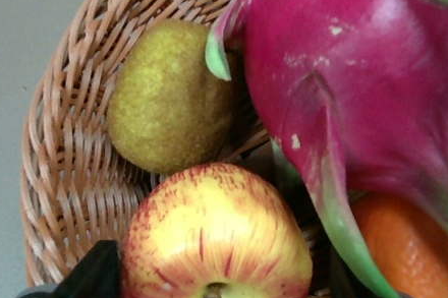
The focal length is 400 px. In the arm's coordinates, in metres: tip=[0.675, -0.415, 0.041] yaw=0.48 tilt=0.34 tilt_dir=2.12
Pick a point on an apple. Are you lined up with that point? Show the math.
Apple: at (218, 262)
Where the gripper would land: (224, 269)
Error right in the image ≈ 0.001 m
Error up in the image ≈ 0.007 m
Image right, in the arm's axes = (cos(yaw), sin(yaw)) = (cos(0.48), sin(0.48)) = (0.887, 0.462)
Image up, in the arm's axes = (-sin(yaw), cos(yaw)) = (-0.462, 0.887)
Move = error right × image right + error up × image up = 0.001 × (0.887, 0.462) + 0.007 × (-0.462, 0.887) = (-0.002, 0.007) m
Goal = tip + move = (0.675, -0.415) + (-0.002, 0.007) = (0.673, -0.408) m
Distance to move = √((-0.002)² + 0.007²) = 0.007 m
Lined up (within 0.02 m)? 0.007 < 0.02, so yes
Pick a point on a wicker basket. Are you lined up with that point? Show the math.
Wicker basket: at (81, 192)
Where the gripper would land: (224, 269)
Error right in the image ≈ -0.058 m
Error up in the image ≈ 0.032 m
Image right, in the arm's axes = (cos(yaw), sin(yaw)) = (cos(0.48), sin(0.48)) = (0.887, 0.462)
Image up, in the arm's axes = (-sin(yaw), cos(yaw)) = (-0.462, 0.887)
Move = error right × image right + error up × image up = -0.058 × (0.887, 0.462) + 0.032 × (-0.462, 0.887) = (-0.066, 0.002) m
Goal = tip + move = (0.675, -0.415) + (-0.066, 0.002) = (0.609, -0.413) m
Distance to move = √((-0.066)² + 0.002²) = 0.066 m
Lined up (within 0.02 m)? 0.066 ≥ 0.02, so no
